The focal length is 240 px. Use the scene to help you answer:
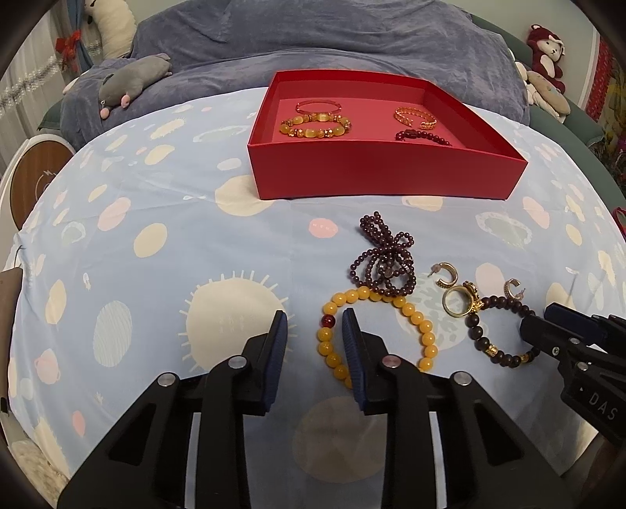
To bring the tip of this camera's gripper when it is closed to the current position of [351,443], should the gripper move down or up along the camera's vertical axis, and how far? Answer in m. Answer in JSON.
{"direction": "down", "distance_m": 0.056}

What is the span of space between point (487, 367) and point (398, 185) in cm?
14.3

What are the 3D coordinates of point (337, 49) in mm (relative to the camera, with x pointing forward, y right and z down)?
(819, 112, -959)

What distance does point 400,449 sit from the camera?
41mm

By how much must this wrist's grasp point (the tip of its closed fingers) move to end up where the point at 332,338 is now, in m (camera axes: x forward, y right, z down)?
(-0.009, 0.010, 0.009)

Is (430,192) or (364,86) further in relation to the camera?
(364,86)

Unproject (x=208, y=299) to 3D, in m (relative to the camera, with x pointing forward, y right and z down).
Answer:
(0.134, -0.063, 0.027)

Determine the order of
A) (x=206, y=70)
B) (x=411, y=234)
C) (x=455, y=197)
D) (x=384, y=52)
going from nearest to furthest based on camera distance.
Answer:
(x=411, y=234), (x=455, y=197), (x=206, y=70), (x=384, y=52)

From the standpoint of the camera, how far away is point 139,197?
192mm

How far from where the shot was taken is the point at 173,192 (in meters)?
0.19

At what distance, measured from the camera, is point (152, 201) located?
18.7cm

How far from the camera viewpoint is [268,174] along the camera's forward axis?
0.520 ft

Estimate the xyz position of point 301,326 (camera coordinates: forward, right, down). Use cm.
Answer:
(12.5, -0.7, 3.9)

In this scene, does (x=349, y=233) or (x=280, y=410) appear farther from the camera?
(x=349, y=233)

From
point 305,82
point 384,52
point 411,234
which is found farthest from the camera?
point 384,52

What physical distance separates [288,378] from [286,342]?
0.02m

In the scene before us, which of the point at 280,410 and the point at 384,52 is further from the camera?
the point at 384,52

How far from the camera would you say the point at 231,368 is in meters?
0.07

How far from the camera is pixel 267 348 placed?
8.7 centimetres

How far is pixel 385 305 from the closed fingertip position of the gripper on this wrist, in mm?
41

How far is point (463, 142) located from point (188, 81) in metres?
0.94

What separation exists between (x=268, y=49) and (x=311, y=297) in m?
1.24

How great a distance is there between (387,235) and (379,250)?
0.048 feet

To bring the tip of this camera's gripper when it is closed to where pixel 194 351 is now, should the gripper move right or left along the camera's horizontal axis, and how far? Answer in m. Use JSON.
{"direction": "left", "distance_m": 0.067}

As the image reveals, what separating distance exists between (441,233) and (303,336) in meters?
0.12

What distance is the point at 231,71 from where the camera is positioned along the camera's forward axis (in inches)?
26.38

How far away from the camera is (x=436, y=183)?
6.68 inches
